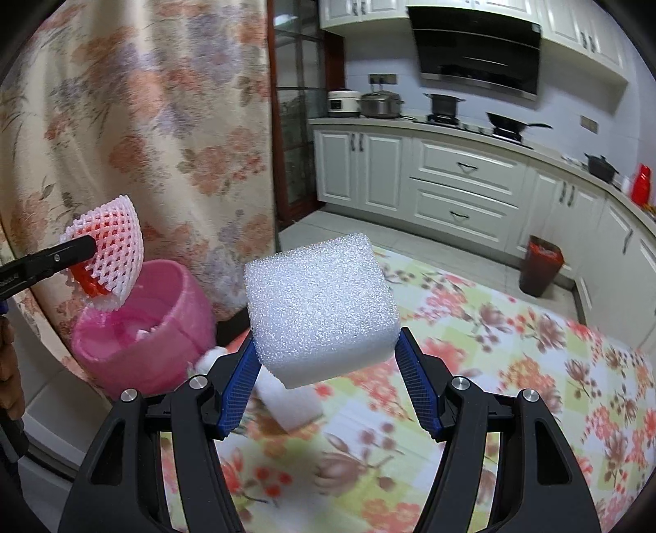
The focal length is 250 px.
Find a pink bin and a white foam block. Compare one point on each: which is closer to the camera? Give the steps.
Pink bin: pixel (167, 300), depth ≈ 43.7 cm
White foam block: pixel (322, 308), depth ≈ 11.2 cm
Compare the depths: 11.2 < 43.7
Answer: white foam block
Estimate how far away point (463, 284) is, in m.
0.412
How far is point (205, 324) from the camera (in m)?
0.359
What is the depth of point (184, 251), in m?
0.448
